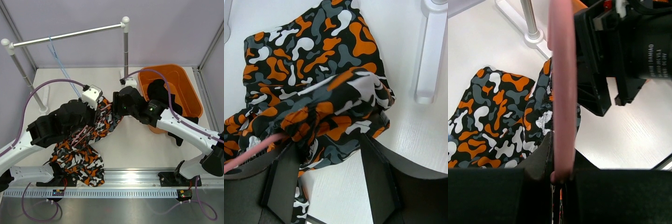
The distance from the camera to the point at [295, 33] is 15.9 inches.
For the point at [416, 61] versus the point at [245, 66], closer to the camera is the point at [416, 61].
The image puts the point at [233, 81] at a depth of 18.2 inches.
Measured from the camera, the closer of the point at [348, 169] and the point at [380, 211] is the point at [380, 211].
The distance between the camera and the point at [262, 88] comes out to 15.0 inches.
